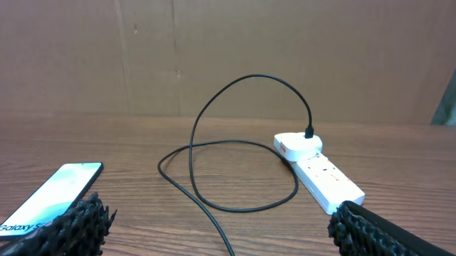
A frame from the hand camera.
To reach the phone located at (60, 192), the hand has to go left.
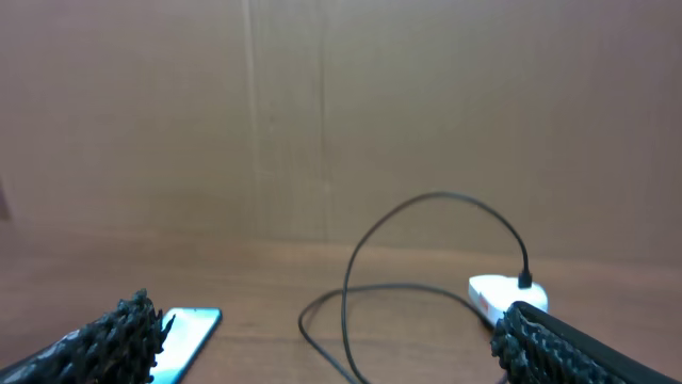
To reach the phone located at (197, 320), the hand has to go left.
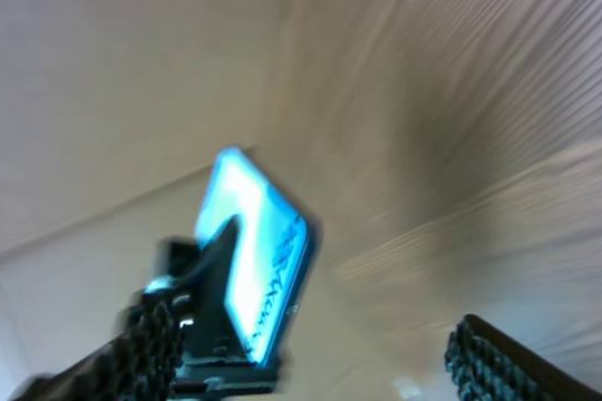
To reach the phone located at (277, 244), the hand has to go left.
